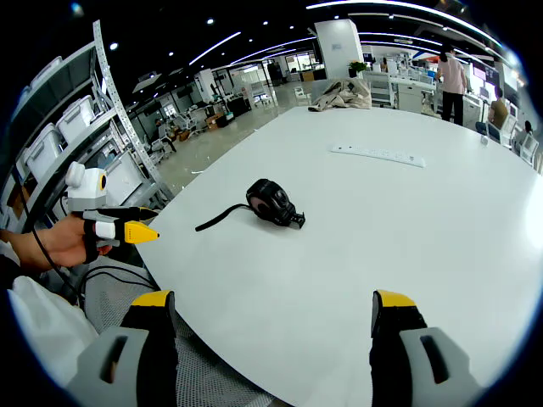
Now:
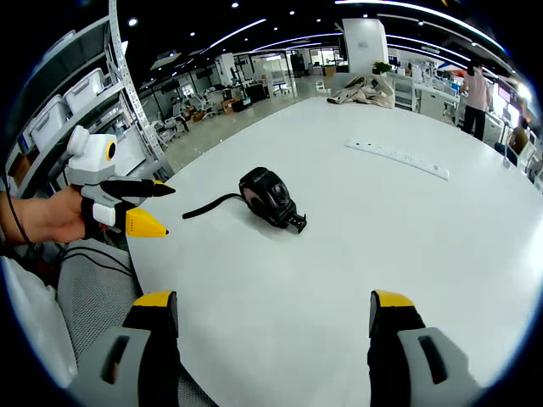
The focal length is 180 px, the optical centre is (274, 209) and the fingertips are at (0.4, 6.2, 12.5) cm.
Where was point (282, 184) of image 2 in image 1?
[282, 190]
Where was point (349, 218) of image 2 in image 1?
[340, 212]
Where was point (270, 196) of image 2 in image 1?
[274, 200]
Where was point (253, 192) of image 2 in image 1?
[259, 200]
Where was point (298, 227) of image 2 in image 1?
[299, 223]
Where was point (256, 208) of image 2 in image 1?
[262, 212]
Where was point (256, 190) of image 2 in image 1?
[262, 197]
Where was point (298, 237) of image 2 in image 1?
[300, 232]
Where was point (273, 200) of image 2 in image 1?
[277, 204]
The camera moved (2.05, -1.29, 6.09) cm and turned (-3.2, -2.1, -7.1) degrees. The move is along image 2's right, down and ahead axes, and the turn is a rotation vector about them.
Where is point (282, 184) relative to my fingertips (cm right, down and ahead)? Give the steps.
In image 1: (282, 190)
Lens distortion: small
Corrected for the turn = (282, 190) rotated by (3.2, 2.1, 7.1) degrees = (292, 181)
Disparity in x = 292 − 282 = 10 px
Pixels from centre = 292 − 274 = 18 px
Depth = (focal length × move right − pixels from centre × move ahead) / disparity = (180 × 2.05 − 18 × 6.09) / 10 = (369 − 109.62) / 10 = 259.38 / 10 = 25.9 cm
Right of the camera = (x − centre x) × depth / focal length = (282 − 274) × 25.9 / 180 = 1.2 cm
Down from the camera = (y − centre y) × depth / focal length = (184 − 209) × 25.9 / 180 = -3.6 cm
Offset = (right, down, depth) − fingertips = (1.2, -3.6, 25.9) − (0.4, 6.2, 12.5) = (0.8, -9.8, 13.4) cm
Between the fingers? no
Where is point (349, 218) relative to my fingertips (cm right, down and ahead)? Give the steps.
In image 1: (340, 212)
Lens distortion: small
Corrected for the turn = (340, 212) rotated by (3.2, 2.1, 7.1) degrees = (347, 211)
Disparity in y = 211 − 218 = -7 px, too small to triangulate
Depth ≈ 27.8 cm
Right of the camera ≈ 12.4 cm
Down from the camera ≈ 1.4 cm
Offset = (right, down, depth) − fingertips = (12.4, 1.4, 27.8) − (0.4, 6.2, 12.5) = (12.0, -4.8, 15.3) cm
Between the fingers? no
